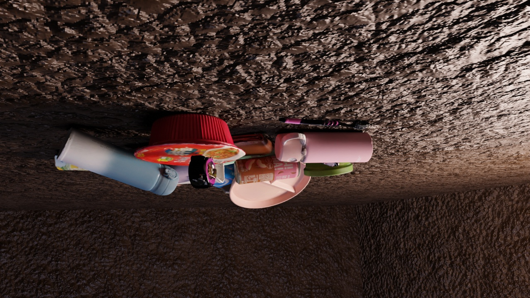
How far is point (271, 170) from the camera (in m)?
0.85
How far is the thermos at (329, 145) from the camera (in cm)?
78.9
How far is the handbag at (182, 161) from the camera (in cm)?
86.9
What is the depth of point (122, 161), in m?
0.69
